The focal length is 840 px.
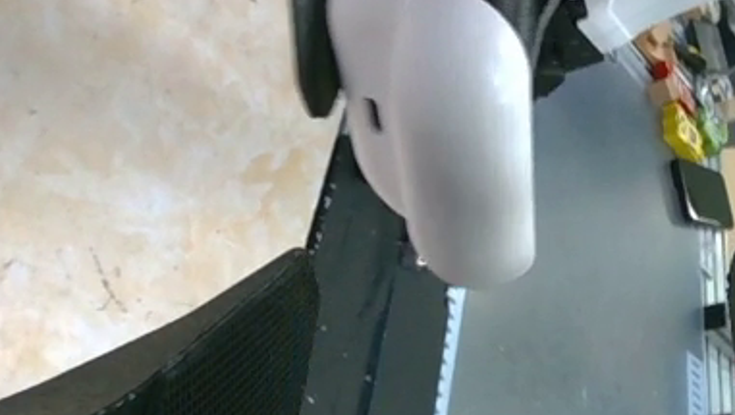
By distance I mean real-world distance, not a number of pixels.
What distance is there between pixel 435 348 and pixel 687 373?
0.382m

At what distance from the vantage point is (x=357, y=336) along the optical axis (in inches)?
19.31

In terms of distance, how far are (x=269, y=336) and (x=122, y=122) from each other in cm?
31.9

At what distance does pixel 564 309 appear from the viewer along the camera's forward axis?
658 mm

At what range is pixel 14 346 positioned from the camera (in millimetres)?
361

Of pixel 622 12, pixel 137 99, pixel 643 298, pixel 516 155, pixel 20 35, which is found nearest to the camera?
pixel 516 155

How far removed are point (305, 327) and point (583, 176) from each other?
2.104 ft

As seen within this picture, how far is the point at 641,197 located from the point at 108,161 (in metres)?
0.575

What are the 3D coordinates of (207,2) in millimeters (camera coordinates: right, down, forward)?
(-86, -114, 480)

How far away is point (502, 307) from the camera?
60.0cm

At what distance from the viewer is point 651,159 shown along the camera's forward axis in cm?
87.2

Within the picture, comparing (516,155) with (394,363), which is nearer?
(516,155)

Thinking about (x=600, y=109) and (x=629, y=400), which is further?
(x=600, y=109)

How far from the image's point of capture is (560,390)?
2.045ft

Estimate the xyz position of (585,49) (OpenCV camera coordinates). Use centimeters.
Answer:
(13.2, -9.6, 48.7)

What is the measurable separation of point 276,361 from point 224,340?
22 mm

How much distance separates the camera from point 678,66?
98.7 centimetres

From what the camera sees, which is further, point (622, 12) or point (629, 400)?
point (629, 400)

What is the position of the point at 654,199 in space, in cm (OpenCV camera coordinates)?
(30.4, -0.7, 84.7)

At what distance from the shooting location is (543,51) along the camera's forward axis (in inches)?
18.71

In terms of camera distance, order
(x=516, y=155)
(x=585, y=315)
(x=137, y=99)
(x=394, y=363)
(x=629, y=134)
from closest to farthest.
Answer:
(x=516, y=155)
(x=137, y=99)
(x=394, y=363)
(x=585, y=315)
(x=629, y=134)

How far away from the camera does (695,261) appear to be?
2.900 ft

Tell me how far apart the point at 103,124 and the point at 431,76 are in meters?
0.315
